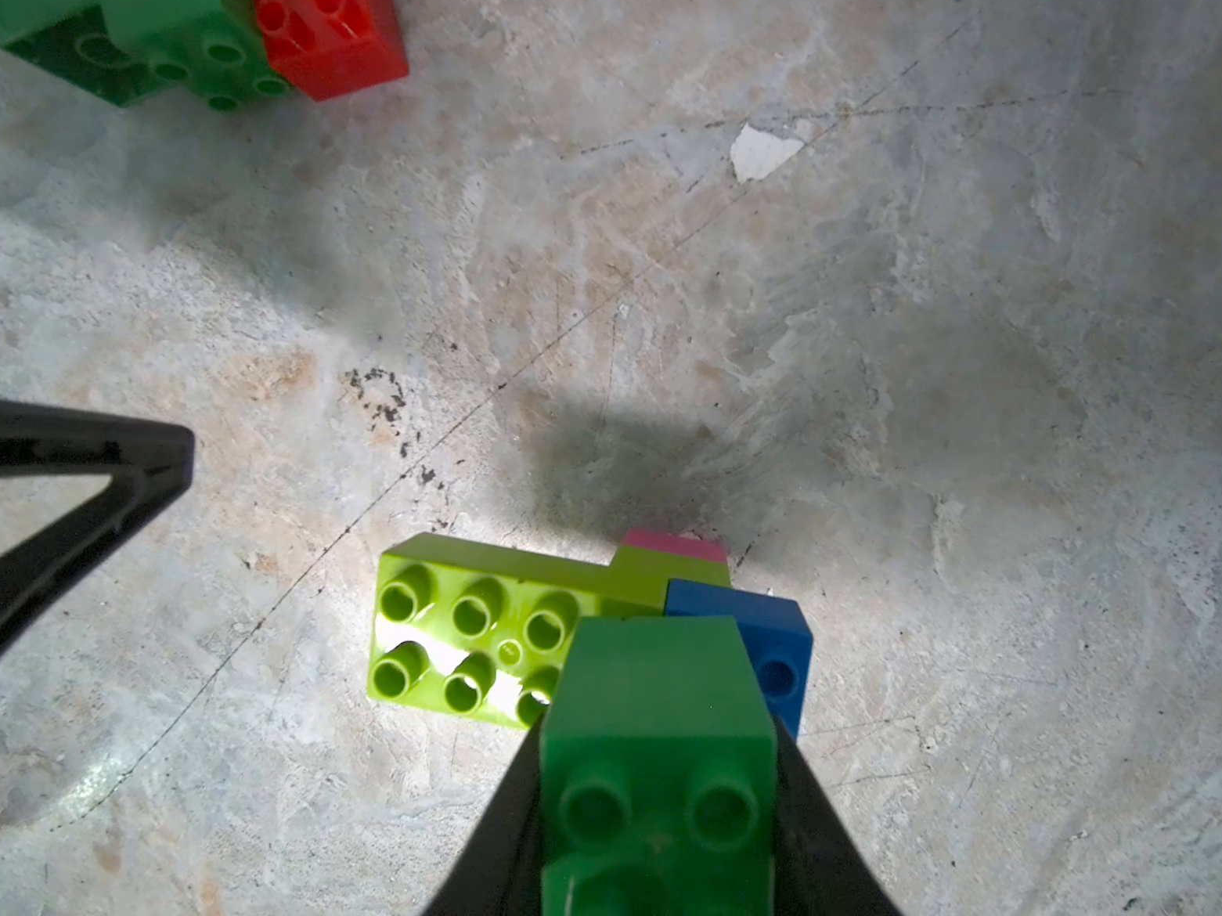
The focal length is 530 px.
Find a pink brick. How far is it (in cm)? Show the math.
Position in the image: (673, 546)
Edges: (625, 535), (726, 554)
Size in pixels = sqrt((726 - 625)**2 + (554 - 535)**2) = 103 px
Physical size ~ 3.0 cm
Depth = focal length * physical size / size in pixels = 530 * 3.0 / 103 = 15.4 cm
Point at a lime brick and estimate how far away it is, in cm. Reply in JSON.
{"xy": [466, 628], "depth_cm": 11.6}
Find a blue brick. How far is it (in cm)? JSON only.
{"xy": [775, 651], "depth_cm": 11.4}
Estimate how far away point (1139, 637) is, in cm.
16.5
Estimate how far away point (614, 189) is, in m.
0.16
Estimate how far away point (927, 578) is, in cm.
16.6
